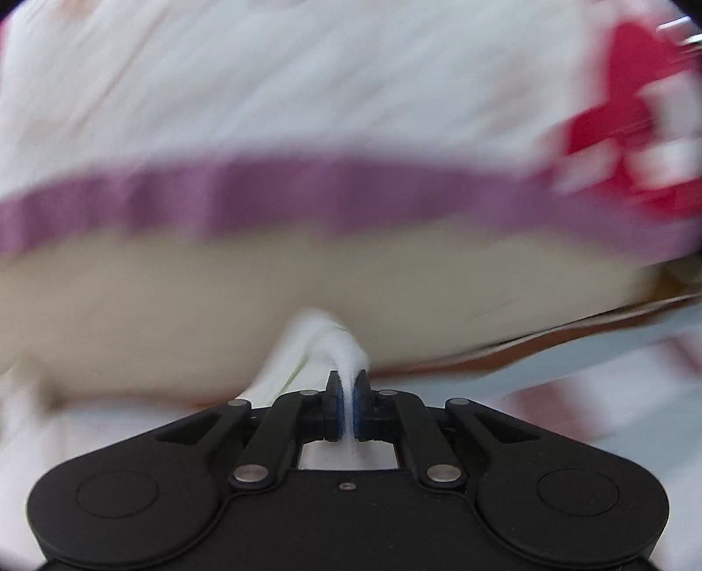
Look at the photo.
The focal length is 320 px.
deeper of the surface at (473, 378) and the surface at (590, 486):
the surface at (473, 378)
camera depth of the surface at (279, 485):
5.6 cm
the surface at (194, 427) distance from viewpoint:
7.5 cm
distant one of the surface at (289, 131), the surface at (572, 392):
the surface at (572, 392)
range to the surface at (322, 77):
16.1 cm
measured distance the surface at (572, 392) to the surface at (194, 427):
25.7 cm
